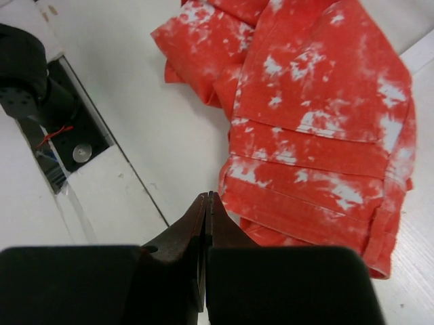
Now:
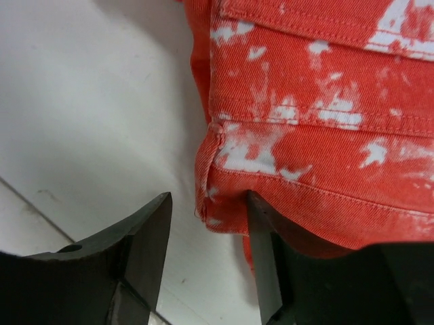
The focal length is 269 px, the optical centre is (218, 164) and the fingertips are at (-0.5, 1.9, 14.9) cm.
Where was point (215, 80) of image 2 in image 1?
[231, 139]
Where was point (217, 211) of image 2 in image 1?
[226, 198]
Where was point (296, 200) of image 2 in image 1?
[264, 196]
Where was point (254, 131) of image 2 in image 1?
[246, 161]
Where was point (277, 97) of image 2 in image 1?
[257, 148]
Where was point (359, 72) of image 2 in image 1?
[295, 140]
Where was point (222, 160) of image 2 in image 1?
[230, 172]
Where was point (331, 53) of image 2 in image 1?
[283, 132]
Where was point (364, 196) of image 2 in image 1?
[296, 196]
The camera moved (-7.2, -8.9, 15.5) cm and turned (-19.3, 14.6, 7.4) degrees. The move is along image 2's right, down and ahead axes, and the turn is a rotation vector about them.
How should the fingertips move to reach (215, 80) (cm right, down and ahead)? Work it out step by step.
In image 1: (231, 139)
Lens distortion: small
With the camera's turn undone = (231, 139) rotated by (19.3, -14.6, -7.4) degrees = (149, 42)
Shift in x = 149 - 215 = -66 px
Pixels from centre = 149 - 218 = -69 px
Depth = (focal length × move right - pixels from centre × move ahead) / shift = (269 × (-7.2) - (-69) × 15.5) / (-66) = (-1936.8 - (-1069.5)) / (-66) = -867.3 / (-66) = 13.1 cm
Right of the camera = (x - centre x) × depth / focal length = (215 - 218) × 13.1 / 269 = -0.1 cm
Down from the camera = (y - centre y) × depth / focal length = (80 - 164) × 13.1 / 269 = -4.1 cm
Offset = (right, down, depth) - fingertips = (-0.1, -4.1, 13.1) - (-0.5, 1.9, 14.9) = (0.4, -6.0, -1.8) cm
Is that point where the fingertips would close? no
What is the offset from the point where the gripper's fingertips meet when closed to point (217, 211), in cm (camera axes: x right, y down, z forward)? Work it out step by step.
In image 1: (226, 198)
Lens distortion: small
With the camera's turn undone = (226, 198) rotated by (19.3, -14.6, -7.4) degrees = (154, 109)
Shift in y = 109 - 211 = -102 px
Pixels from centre = 109 - 164 = -55 px
Depth = (focal length × move down - pixels from centre × move ahead) / shift = (269 × (-8.9) - (-55) × 15.5) / (-102) = (-2394.1 - (-852.5)) / (-102) = -1541.6 / (-102) = 15.1 cm
Right of the camera = (x - centre x) × depth / focal length = (217 - 218) × 15.1 / 269 = -0.1 cm
Down from the camera = (y - centre y) × depth / focal length = (211 - 164) × 15.1 / 269 = 2.6 cm
Offset = (right, down, depth) - fingertips = (-0.1, 2.6, 15.1) - (-0.5, 1.9, 14.9) = (0.4, 0.7, 0.2) cm
Is that point where the fingertips would close? yes
